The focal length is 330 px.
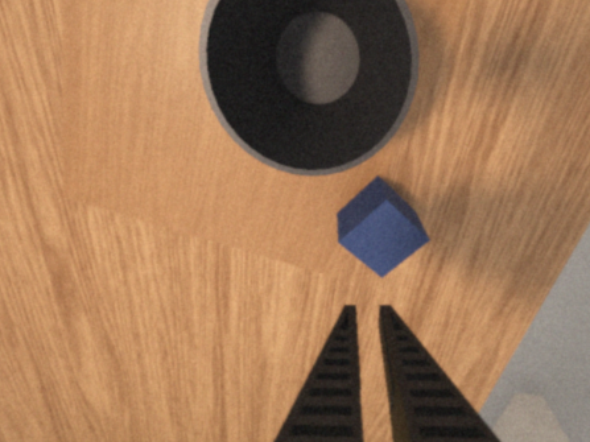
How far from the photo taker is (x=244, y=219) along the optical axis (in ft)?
0.965

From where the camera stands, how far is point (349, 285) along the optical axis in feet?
1.049

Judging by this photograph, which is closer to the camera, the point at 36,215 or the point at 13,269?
the point at 36,215

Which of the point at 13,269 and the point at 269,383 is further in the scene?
the point at 269,383

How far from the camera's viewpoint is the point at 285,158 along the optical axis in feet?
0.531

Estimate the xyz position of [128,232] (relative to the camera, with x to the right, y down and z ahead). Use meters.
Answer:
(-0.142, 0.010, 0.312)

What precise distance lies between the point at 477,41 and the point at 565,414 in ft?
7.005

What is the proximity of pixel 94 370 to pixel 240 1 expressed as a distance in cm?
41.9

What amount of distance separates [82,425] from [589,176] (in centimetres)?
62.3

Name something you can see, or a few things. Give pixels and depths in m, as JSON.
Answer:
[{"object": "block", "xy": [380, 227], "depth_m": 0.232}, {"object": "cup", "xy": [309, 70], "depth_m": 0.228}]

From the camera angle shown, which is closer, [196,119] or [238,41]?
[238,41]

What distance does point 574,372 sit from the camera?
1394mm

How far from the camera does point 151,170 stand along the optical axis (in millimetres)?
281

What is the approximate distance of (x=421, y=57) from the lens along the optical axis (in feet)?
0.720

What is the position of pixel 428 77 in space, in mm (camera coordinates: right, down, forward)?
(94, -102, 225)

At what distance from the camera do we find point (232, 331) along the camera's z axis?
362 mm

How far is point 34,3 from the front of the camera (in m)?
0.233

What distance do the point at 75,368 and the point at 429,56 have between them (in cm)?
47.3
